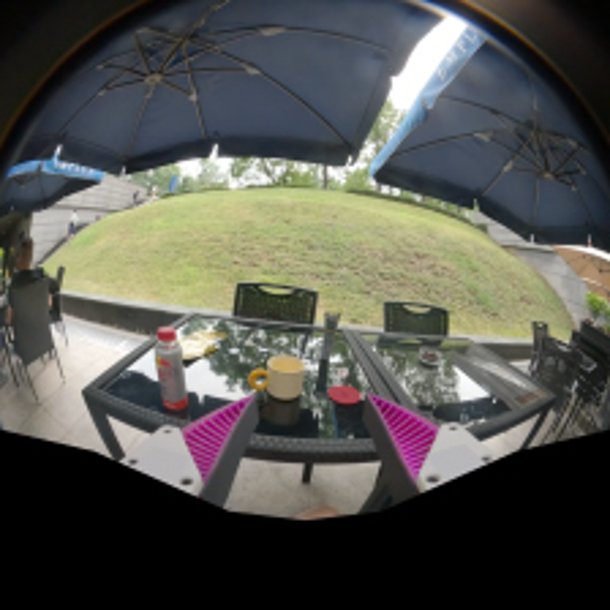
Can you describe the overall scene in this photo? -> This is an outdoor seating area with glass-topped tables and dark chairs, set in front of a grassy slope. A two-jawed gripper with magenta ribbed pads reaches in from the bottom, facing a table with a few small items on it. Trees and a bright sky show in the background.
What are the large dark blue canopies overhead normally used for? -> Giving shade and shelter from rain
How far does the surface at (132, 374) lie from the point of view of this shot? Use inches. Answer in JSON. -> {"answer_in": 19.3}
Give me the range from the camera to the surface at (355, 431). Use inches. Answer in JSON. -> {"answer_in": 17.4}
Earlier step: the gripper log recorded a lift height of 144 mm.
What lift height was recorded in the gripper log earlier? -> The recorded lift height was 144 mm.
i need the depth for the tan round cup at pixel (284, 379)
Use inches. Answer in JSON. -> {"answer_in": 20.4}
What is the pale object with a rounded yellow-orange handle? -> It is a mug.
